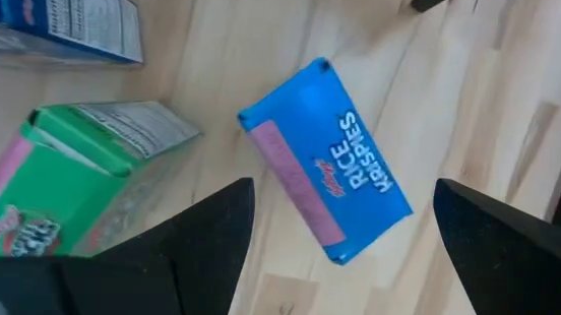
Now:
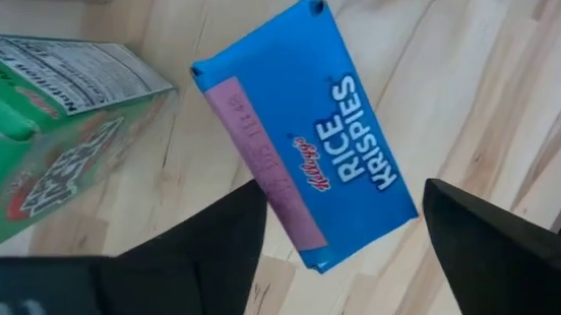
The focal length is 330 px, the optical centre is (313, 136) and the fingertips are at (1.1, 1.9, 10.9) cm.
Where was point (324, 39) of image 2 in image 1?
[330, 88]
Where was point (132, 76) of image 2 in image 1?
[172, 126]
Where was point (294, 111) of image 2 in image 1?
[313, 139]
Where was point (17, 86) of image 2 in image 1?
[114, 139]
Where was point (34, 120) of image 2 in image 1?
[130, 163]
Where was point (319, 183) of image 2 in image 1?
[336, 191]
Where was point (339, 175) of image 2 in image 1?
[350, 184]
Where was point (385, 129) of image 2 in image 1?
[381, 148]
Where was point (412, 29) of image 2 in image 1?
[395, 69]
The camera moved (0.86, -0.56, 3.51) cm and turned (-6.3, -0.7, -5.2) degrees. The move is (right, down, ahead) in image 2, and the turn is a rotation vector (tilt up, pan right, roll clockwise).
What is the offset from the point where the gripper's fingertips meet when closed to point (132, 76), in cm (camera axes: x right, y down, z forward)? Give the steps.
In image 1: (172, 126)
Lens distortion: small
Corrected for the turn = (172, 126) rotated by (6.3, 0.7, 5.2) degrees = (178, 77)
Parallax in x = 178 − 132 = 46 px
Pixels from centre = 178 − 313 = -135 px
Depth = (focal length × move right − pixels from centre × move ahead) ÷ parallax = (330 × 0.86 − (-135) × 3.51) ÷ 46 = (283.8 − (-473.85)) ÷ 46 = 757.65 ÷ 46 = 16.5 cm
Right of the camera = (x − centre x) × depth ÷ focal length = (132 − 313) × 16.5 ÷ 330 = -9.1 cm
Down from the camera = (y − centre y) × depth ÷ focal length = (76 − 136) × 16.5 ÷ 330 = -3.0 cm
From the fingertips = (right, down, depth) − fingertips = (-9.1, -3.0, 16.5) − (1.1, 1.9, 10.9) = (-10.2, -4.9, 5.6) cm
Between the fingers? no
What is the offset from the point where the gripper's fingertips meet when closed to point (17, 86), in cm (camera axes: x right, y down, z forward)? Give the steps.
In image 1: (114, 139)
Lens distortion: small
Corrected for the turn = (114, 139) rotated by (6.3, 0.7, 5.2) degrees = (120, 85)
Parallax in x = 120 − 17 = 103 px
Pixels from centre = 120 − 313 = -193 px
Depth = (focal length × move right − pixels from centre × move ahead) ÷ parallax = (330 × 0.86 − (-193) × 3.51) ÷ 103 = (283.8 − (-677.43)) ÷ 103 = 961.23 ÷ 103 = 9.3 cm
Right of the camera = (x − centre x) × depth ÷ focal length = (17 − 313) × 9.3 ÷ 330 = -8.3 cm
Down from the camera = (y − centre y) × depth ÷ focal length = (86 − 136) × 9.3 ÷ 330 = -1.4 cm
From the fingertips = (right, down, depth) − fingertips = (-8.3, -1.4, 9.3) − (1.1, 1.9, 10.9) = (-9.4, -3.3, -1.6) cm
Between the fingers? no
